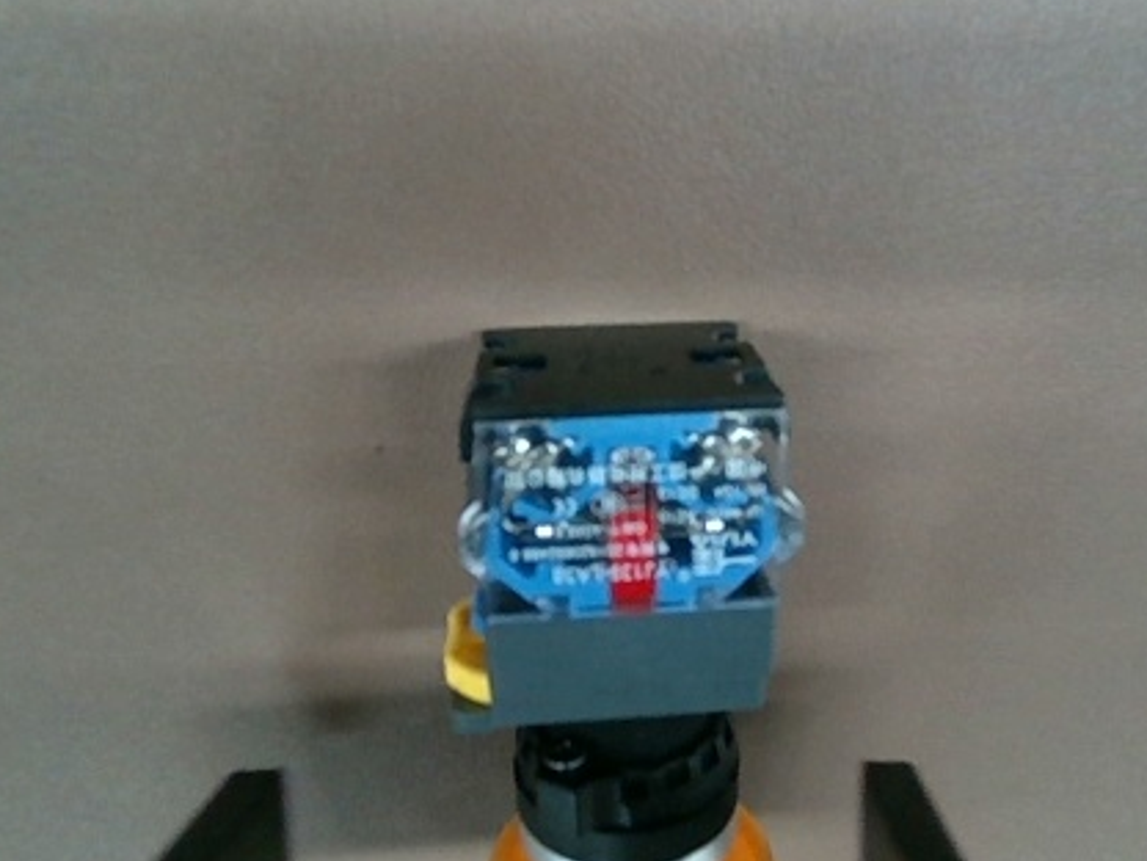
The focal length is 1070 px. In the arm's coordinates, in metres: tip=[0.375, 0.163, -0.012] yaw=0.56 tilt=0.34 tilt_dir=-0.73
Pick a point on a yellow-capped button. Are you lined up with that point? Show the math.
Yellow-capped button: pixel (624, 602)
Spot straight below the gripper: (578, 797)
Offset right in the image ≈ 0.006 m
Offset up in the image ≈ 0.055 m
Image right, in the arm's axes = (cos(yaw), sin(yaw)) = (cos(0.56), sin(0.56)) = (0.847, 0.531)
Image up, in the arm's axes = (-sin(yaw), cos(yaw)) = (-0.531, 0.847)
Move = offset right · image right + offset up · image up = 0.006 · (0.847, 0.531) + 0.055 · (-0.531, 0.847) = (-0.024, 0.050) m
Goal = tip + move = (0.375, 0.163) + (-0.024, 0.050) = (0.351, 0.213) m
Distance to move = √((-0.024)² + 0.050²) = 0.055 m
Lined up (within 0.02 m)? 0.055 ≥ 0.02, so no
